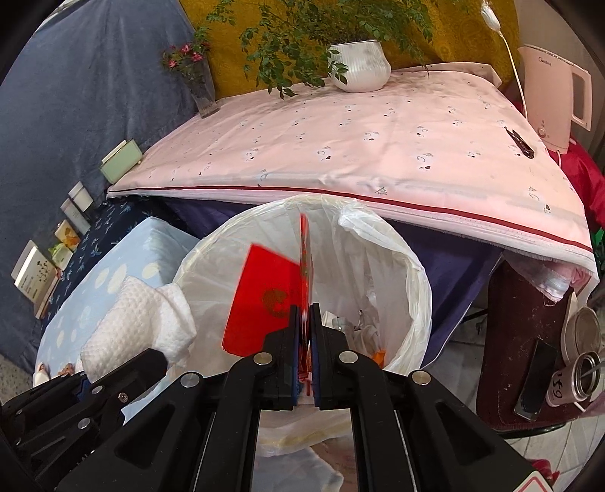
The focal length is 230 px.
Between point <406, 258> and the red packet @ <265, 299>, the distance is 0.110 m.
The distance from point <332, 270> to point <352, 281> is 0.036 m.
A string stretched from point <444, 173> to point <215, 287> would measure 0.297 m.
